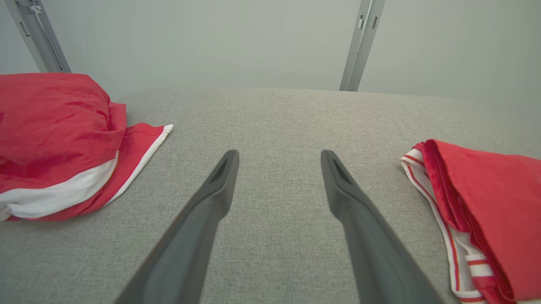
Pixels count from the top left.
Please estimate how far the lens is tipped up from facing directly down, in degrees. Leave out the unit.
46
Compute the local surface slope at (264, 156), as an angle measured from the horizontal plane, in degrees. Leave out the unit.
0
